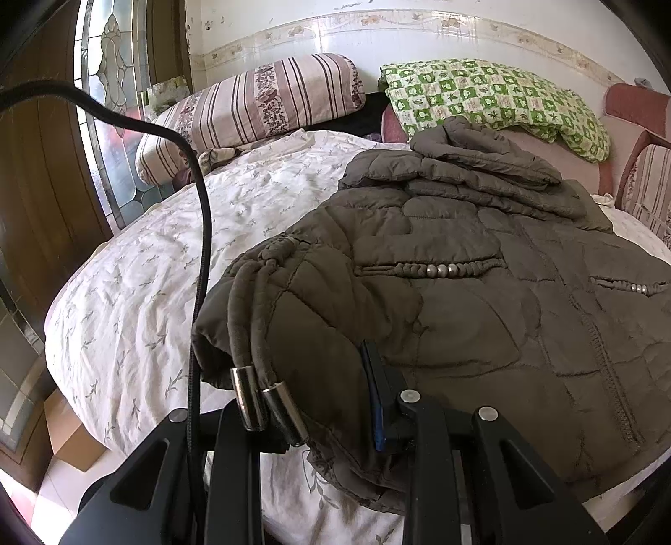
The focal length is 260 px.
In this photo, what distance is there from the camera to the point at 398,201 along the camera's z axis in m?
0.301

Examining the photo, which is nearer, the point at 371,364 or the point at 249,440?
the point at 249,440

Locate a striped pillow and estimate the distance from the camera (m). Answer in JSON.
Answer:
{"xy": [251, 105], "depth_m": 0.588}

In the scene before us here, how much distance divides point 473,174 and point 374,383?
1.122ft

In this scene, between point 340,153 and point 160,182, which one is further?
point 160,182

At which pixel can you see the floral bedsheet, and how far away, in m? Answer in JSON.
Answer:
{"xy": [138, 294], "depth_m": 0.219}

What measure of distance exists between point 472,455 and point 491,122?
27.55 inches

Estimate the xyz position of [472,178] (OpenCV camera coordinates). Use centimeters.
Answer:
(19.2, -13.3, 31.0)

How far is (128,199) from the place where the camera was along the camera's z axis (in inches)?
28.47

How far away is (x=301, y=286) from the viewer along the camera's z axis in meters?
0.105

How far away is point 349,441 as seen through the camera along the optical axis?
7.3 centimetres

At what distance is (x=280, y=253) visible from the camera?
0.114m

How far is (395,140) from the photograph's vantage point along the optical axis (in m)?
0.640

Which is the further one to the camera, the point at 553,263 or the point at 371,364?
the point at 553,263

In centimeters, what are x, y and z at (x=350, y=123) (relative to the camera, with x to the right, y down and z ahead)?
(4.6, -45.4, 69.1)

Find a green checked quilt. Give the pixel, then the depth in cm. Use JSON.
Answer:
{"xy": [495, 97], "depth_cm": 43.8}

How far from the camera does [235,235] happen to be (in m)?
0.307

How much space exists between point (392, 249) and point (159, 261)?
10.81 inches

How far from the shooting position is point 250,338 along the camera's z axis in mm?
76

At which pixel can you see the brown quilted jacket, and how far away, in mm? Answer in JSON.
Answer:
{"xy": [482, 302], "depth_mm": 153}

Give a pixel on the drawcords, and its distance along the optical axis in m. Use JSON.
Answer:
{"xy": [251, 302], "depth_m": 0.086}

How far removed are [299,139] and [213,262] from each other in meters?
0.545
